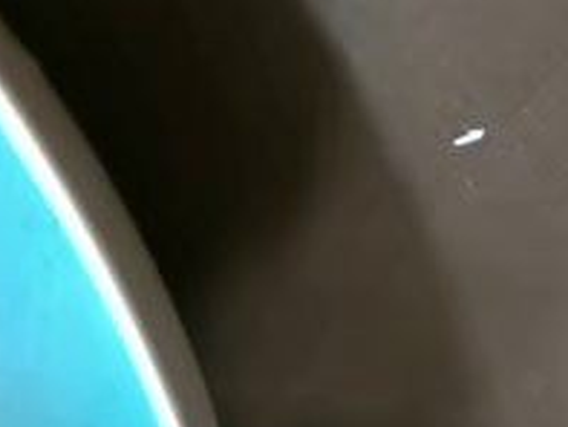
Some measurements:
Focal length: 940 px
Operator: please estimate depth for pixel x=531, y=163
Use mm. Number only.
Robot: 77
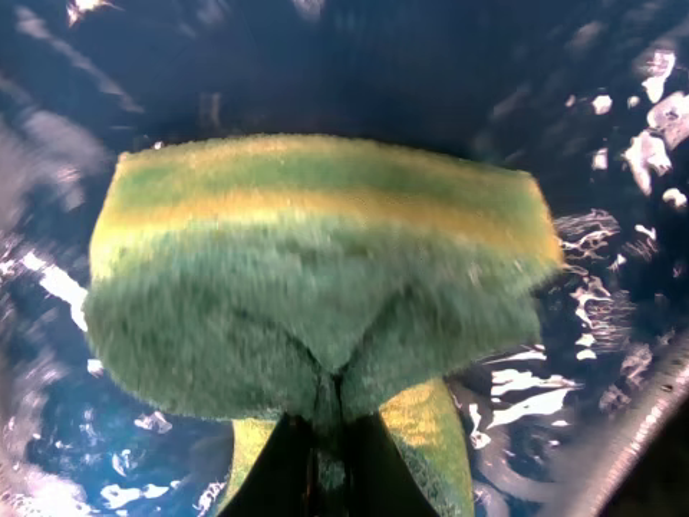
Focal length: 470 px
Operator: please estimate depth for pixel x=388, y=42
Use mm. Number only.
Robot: 79
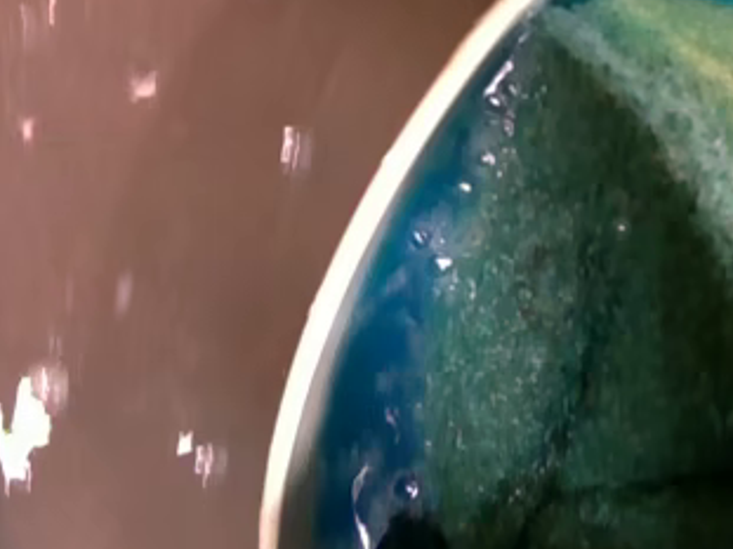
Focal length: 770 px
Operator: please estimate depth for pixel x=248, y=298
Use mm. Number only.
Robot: 91
